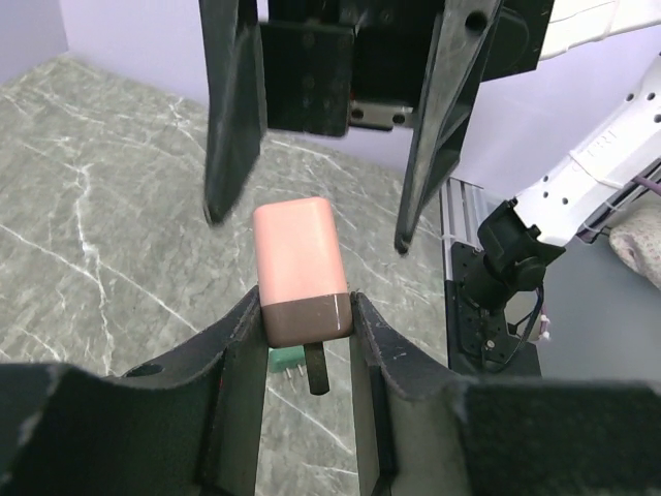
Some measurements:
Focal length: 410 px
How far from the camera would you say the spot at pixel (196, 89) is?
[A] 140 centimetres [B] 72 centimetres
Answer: [B]
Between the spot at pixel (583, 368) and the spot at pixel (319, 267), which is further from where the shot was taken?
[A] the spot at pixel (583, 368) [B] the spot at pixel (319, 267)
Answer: [A]
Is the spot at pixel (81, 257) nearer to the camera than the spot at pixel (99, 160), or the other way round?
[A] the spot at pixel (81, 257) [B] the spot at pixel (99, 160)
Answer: [A]
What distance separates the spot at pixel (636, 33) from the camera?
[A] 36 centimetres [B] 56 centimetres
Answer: [B]
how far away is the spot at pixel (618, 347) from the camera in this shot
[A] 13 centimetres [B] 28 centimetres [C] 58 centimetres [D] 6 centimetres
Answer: [C]
